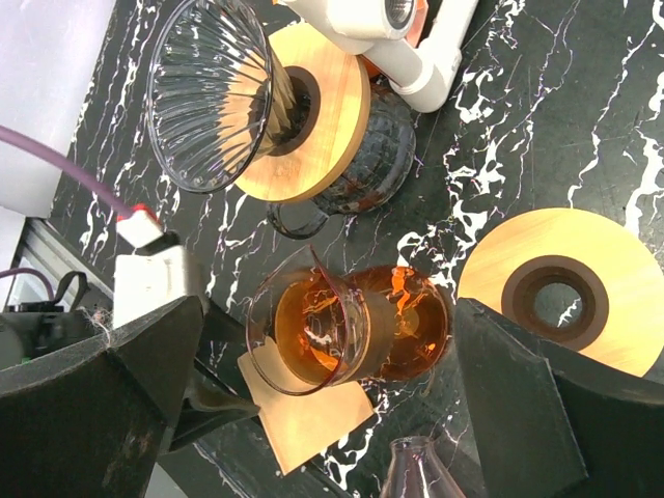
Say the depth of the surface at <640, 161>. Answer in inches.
10.7 in.
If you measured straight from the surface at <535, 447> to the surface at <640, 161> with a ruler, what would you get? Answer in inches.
10.2 in.
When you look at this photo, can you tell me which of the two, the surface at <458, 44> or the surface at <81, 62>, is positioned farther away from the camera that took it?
The surface at <81, 62>.
